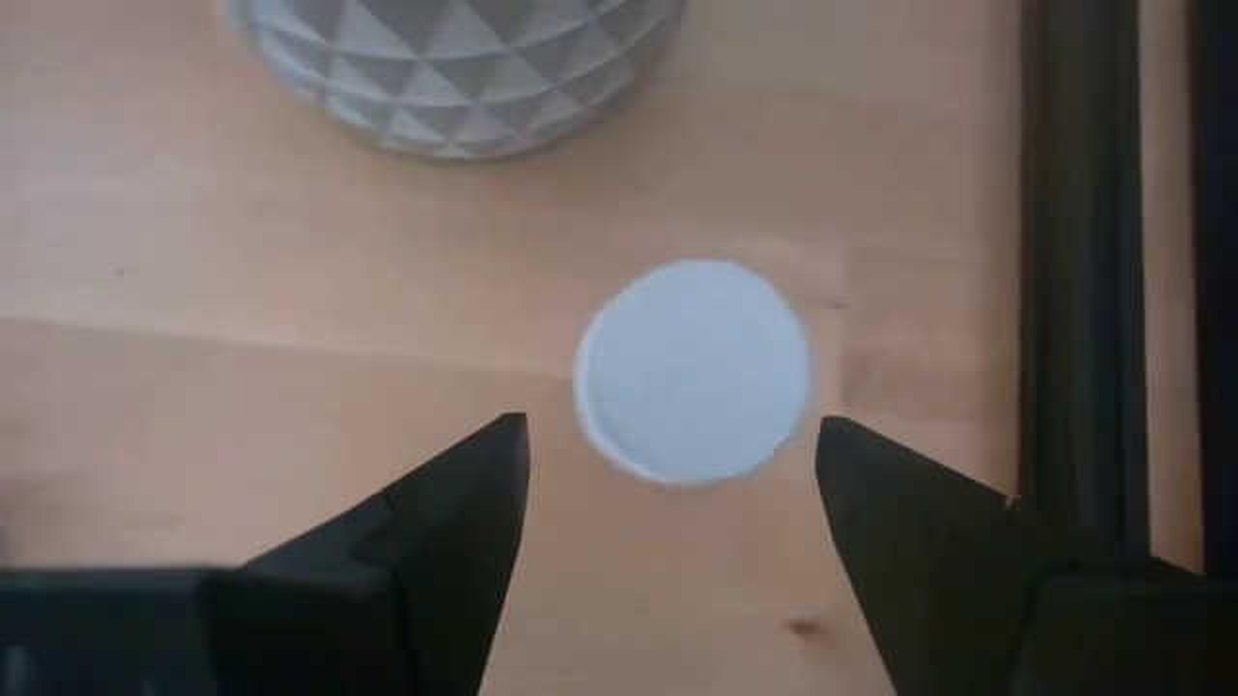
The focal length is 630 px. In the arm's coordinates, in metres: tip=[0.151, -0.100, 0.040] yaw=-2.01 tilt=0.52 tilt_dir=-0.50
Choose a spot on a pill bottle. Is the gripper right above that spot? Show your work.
Pill bottle: at (695, 372)
Where the gripper would land: (679, 456)
Gap right in the image ≈ 0.002 m
Gap up in the image ≈ 0.013 m
Image right, in the arm's axes = (cos(yaw), sin(yaw)) = (cos(-2.01), sin(-2.01)) = (-0.425, -0.905)
Image up, in the arm's axes = (-sin(yaw), cos(yaw)) = (0.905, -0.425)
Move = gap right · image right + gap up · image up = 0.002 · (-0.425, -0.905) + 0.013 · (0.905, -0.425) = (0.011, -0.007) m
New position = tip + move = (0.151, -0.100) + (0.011, -0.007) = (0.162, -0.107) m
Length of the move = √(0.011² + (-0.007)²) = 0.013 m
Lined up (within 0.02 m)? 0.013 < 0.02, so yes
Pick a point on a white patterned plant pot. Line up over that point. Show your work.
White patterned plant pot: at (459, 70)
Where the gripper would land: (679, 456)
Gap right in the image ≈ -0.043 m
Gap up in the image ≈ 0.077 m
Image right, in the arm's axes = (cos(yaw), sin(yaw)) = (cos(-2.01), sin(-2.01)) = (-0.425, -0.905)
Image up, in the arm's axes = (-sin(yaw), cos(yaw)) = (0.905, -0.425)
Move = gap right · image right + gap up · image up = -0.043 · (-0.425, -0.905) + 0.077 · (0.905, -0.425) = (0.088, 0.006) m
New position = tip + move = (0.151, -0.100) + (0.088, 0.006) = (0.239, -0.094) m
Length of the move = √(0.088² + 0.006²) = 0.088 m
Lined up already (within 0.02 m)? 0.088 ≥ 0.02, so no
